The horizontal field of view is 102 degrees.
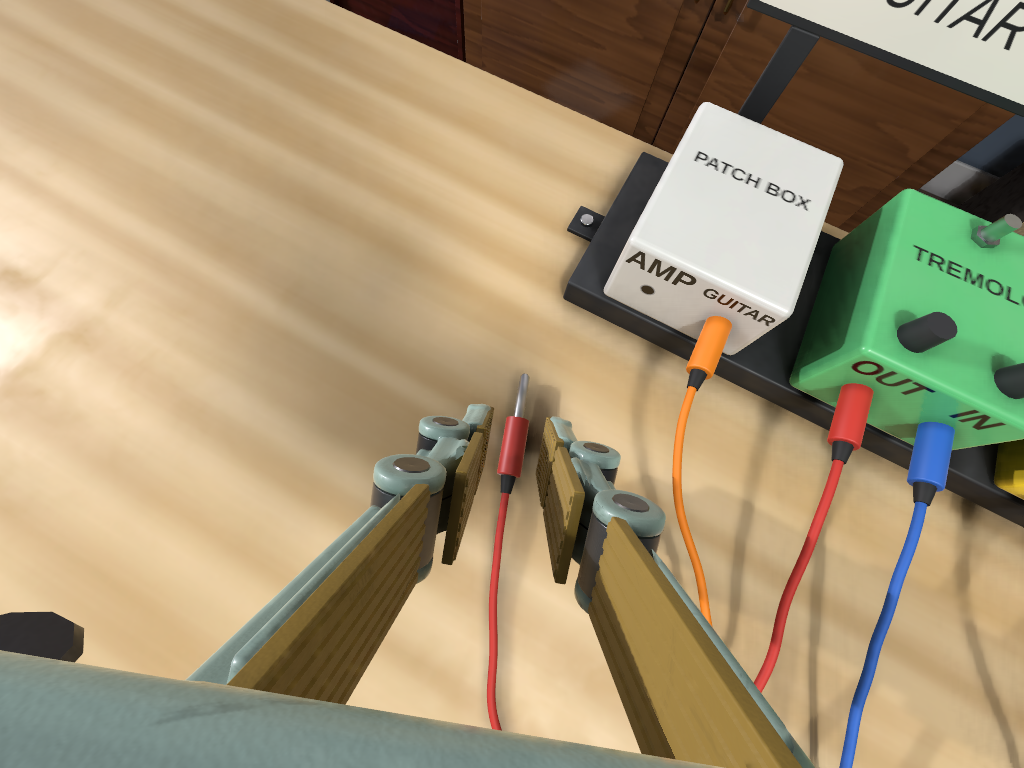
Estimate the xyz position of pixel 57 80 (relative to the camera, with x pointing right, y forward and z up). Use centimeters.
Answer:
(-35.5, 32.5, 23.7)

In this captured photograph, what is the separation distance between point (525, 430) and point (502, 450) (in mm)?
18

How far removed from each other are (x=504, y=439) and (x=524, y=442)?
0.01m

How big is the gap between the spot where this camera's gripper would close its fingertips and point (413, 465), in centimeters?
8.1

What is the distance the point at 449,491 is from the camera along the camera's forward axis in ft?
0.47

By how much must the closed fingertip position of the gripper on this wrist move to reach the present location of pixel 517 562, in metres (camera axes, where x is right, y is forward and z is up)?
(0.002, 0.037, -0.067)

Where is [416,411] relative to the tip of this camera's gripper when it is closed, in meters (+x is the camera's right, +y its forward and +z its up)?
(-0.060, 0.061, 0.017)

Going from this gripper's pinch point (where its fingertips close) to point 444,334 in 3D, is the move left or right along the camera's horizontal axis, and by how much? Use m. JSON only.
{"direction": "left", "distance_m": 0.046}

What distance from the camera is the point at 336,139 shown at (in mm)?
322

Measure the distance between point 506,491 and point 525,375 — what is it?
7.1 centimetres

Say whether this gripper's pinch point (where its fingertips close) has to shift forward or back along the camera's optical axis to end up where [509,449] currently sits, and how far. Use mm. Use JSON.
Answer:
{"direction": "forward", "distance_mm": 43}

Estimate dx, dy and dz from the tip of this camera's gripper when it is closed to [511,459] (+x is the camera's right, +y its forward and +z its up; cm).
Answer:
(-0.2, 4.1, -0.9)

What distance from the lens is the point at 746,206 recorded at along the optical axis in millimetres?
225

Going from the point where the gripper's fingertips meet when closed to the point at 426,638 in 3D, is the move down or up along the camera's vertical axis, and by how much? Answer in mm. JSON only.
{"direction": "down", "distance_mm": 101}

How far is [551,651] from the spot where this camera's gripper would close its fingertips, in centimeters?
11.3

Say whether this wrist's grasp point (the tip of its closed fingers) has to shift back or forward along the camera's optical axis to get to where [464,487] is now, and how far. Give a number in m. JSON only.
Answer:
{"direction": "back", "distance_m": 0.069}

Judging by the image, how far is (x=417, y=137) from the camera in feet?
1.07

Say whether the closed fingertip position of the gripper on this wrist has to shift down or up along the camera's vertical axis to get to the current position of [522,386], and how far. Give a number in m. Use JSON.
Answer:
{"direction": "up", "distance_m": 0.032}

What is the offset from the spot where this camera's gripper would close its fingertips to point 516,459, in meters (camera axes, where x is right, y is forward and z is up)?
(0.001, 0.042, -0.009)

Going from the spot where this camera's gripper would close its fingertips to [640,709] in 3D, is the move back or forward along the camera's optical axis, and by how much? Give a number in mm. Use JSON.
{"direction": "back", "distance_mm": 112}
